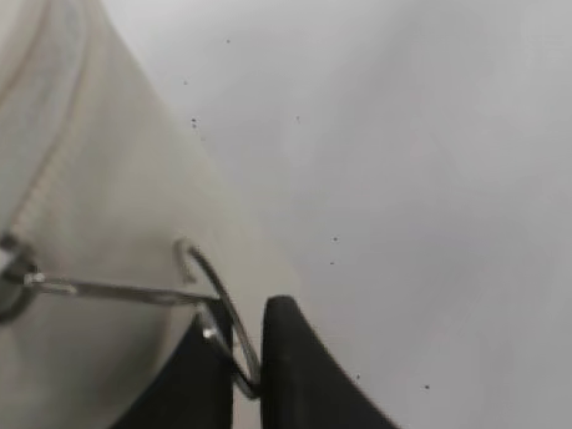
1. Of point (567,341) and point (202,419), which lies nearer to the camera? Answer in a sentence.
Comparing point (567,341) with point (202,419), the nearer to the camera is point (202,419).
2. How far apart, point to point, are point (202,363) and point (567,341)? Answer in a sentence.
Between point (202,363) and point (567,341), the distance is 13.8 cm.
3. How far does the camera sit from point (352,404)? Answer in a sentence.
The camera is separated from point (352,404) by 8.3 cm.
